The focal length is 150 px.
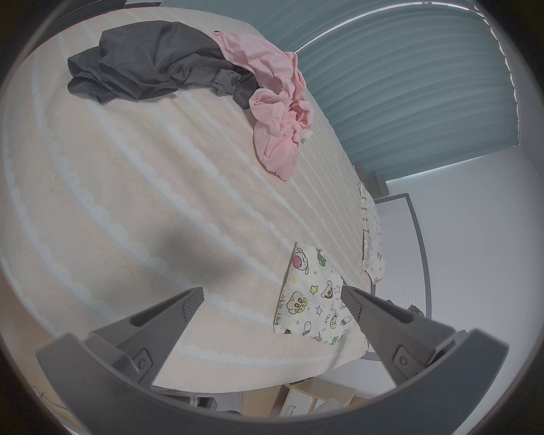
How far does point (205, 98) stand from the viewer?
0.737ft

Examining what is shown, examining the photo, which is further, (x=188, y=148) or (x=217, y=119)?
(x=217, y=119)

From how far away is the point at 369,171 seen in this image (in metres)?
1.531

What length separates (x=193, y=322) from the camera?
0.146 metres

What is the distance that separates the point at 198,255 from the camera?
0.572 ft

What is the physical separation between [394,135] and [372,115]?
31.1cm

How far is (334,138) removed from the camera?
0.937 meters

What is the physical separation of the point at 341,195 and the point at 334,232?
262mm

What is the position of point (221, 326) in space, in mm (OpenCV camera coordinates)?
(-69, 151, 169)

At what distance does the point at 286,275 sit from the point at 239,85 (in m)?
0.432

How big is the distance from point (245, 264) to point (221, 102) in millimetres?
326

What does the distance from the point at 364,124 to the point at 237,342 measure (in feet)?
5.620

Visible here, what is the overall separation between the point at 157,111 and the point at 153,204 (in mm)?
148

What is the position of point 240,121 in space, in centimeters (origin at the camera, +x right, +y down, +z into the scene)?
(-6.6, -20.9, 28.2)

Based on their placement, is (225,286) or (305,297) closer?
(225,286)

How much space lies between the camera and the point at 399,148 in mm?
1128

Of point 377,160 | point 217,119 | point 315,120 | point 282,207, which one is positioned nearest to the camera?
point 217,119

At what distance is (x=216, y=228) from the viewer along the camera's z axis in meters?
0.203

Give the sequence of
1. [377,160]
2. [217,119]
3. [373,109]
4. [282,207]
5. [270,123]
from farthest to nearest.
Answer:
1. [377,160]
2. [373,109]
3. [282,207]
4. [270,123]
5. [217,119]

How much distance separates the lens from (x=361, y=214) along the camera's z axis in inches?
37.27

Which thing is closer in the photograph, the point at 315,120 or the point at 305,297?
the point at 305,297

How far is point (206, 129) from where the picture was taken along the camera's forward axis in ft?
0.712

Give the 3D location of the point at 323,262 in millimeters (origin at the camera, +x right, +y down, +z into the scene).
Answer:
(128, 108, 337)
